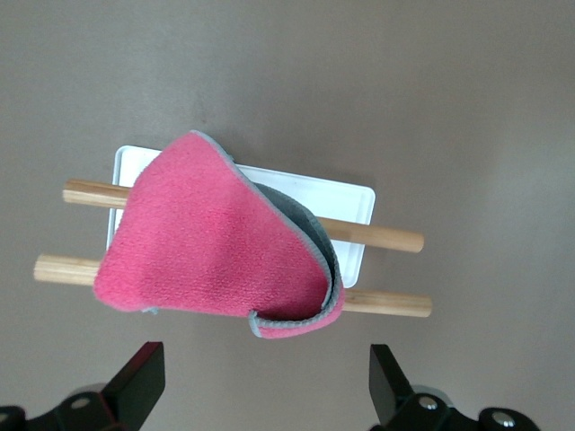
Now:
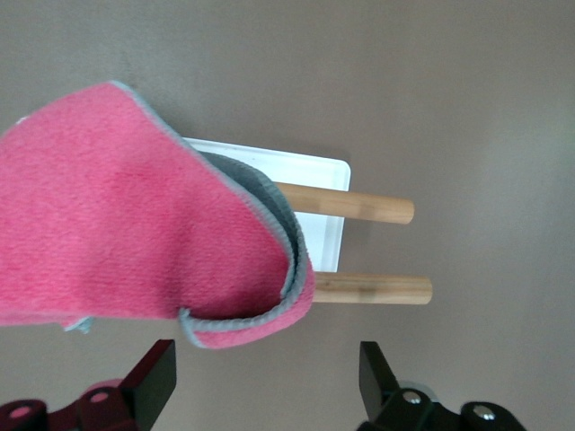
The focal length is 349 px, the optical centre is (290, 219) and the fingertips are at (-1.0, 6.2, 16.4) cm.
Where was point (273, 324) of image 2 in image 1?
[314, 325]
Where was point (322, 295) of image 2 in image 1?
[349, 306]
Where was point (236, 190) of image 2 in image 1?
[292, 228]
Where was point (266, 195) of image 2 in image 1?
[312, 229]
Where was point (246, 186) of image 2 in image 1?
[297, 222]
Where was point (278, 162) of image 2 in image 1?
[315, 187]
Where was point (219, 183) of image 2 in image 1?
[281, 223]
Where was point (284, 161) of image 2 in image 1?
[320, 186]
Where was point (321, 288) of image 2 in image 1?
[348, 301]
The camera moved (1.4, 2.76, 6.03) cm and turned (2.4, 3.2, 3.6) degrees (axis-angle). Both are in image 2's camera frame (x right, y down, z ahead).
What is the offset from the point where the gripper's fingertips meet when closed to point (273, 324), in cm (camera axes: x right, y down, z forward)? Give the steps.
In image 1: (314, 325)
Lens distortion: small
Without the rotation = (314, 325) rotated by (-2.4, -3.2, -3.6) degrees = (302, 340)
Disparity in x = 302 − 273 = 29 px
Pixels from centre = 302 − 290 = 12 px
Depth = (focal length × move right − pixels from centre × move ahead) / disparity = (349 × 1.4 − 12 × 6.03) / 29 = (488.6 − 72.36) / 29 = 416.24 / 29 = 14.4 cm
Right of the camera = (x − centre x) × depth / focal length = (273 − 290) × 14.4 / 349 = -0.7 cm
Down from the camera = (y − centre y) × depth / focal length = (324 − 219) × 14.4 / 349 = 4.3 cm
From the fingertips = (right, down, depth) − fingertips = (-0.7, 4.3, 14.4) − (-1.0, 6.2, 16.4) = (0.3, -1.9, -2.0) cm
Would closing now pinch that exact spot? no
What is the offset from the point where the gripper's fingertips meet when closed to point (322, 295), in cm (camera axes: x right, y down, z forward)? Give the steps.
In image 1: (349, 306)
Lens distortion: small
Without the rotation = (349, 306) rotated by (-2.4, -3.2, -3.6) degrees = (335, 318)
Disparity in y = 318 − 295 = 23 px
Pixels from centre = 318 − 219 = 99 px
Depth = (focal length × move down − pixels from centre × move ahead) / disparity = (349 × 2.76 − 99 × 6.03) / 23 = (963.24 − 596.97) / 23 = 366.27 / 23 = 15.9 cm
Right of the camera = (x − centre x) × depth / focal length = (322 − 290) × 15.9 / 349 = 1.5 cm
Down from the camera = (y − centre y) × depth / focal length = (295 − 219) × 15.9 / 349 = 3.5 cm
From the fingertips = (right, down, depth) − fingertips = (1.5, 3.5, 15.9) − (-1.0, 6.2, 16.4) = (2.5, -2.7, -0.5) cm
Would closing now pinch that exact spot? no
